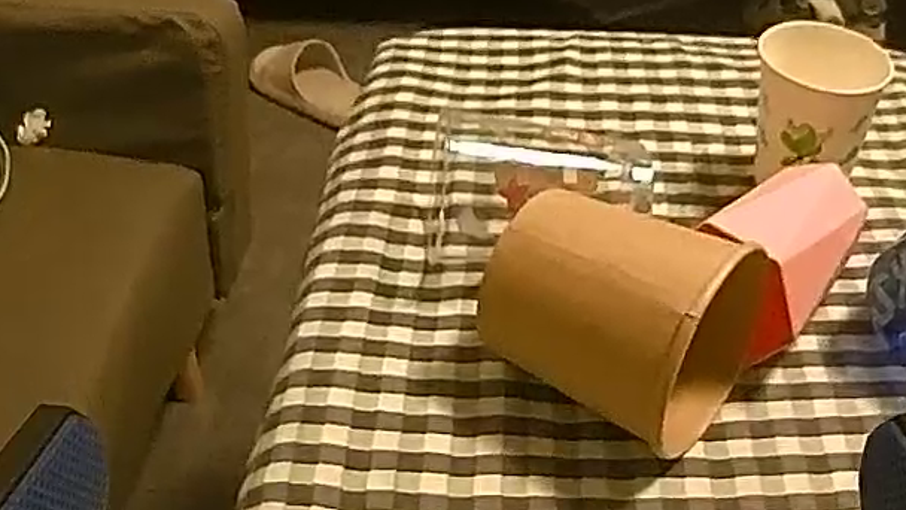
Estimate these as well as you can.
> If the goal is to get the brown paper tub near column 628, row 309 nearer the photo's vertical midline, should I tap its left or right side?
right
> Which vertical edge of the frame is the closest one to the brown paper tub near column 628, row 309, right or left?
right
